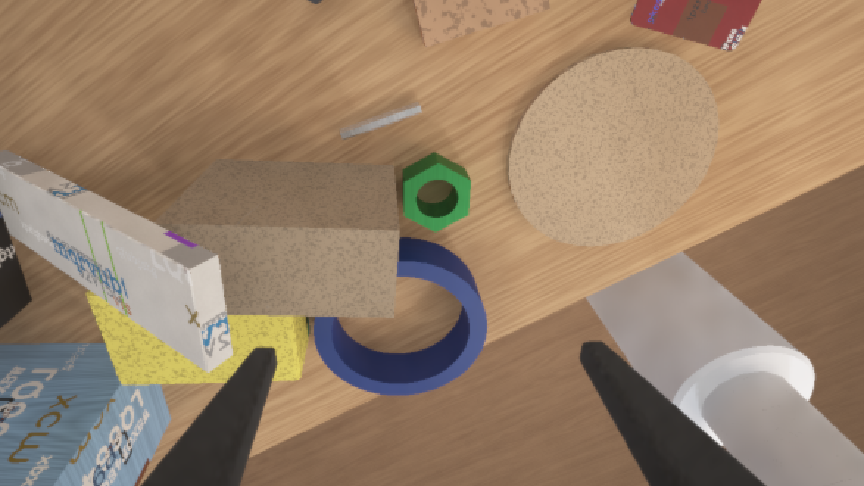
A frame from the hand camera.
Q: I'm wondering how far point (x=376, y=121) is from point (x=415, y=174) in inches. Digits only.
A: 1.2
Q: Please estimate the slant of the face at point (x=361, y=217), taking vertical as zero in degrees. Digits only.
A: 0
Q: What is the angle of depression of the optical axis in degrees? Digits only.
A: 58
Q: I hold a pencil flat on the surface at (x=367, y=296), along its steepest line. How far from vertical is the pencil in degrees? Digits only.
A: 90
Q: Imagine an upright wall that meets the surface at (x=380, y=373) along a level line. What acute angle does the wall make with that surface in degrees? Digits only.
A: 1
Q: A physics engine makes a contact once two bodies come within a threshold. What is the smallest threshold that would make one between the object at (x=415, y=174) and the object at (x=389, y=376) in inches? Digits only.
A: 0.6
